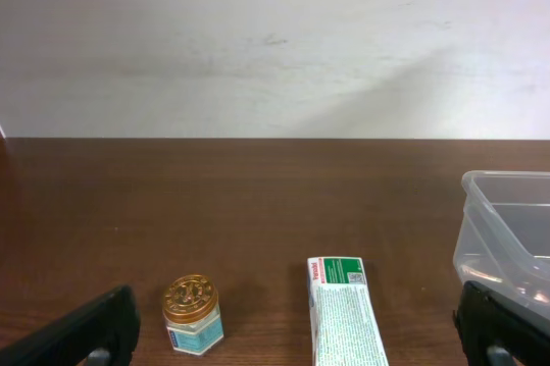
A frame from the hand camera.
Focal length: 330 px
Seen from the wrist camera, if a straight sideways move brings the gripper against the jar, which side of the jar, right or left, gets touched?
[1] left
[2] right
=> [2] right
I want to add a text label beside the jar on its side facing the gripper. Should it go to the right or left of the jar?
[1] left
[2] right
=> [2] right
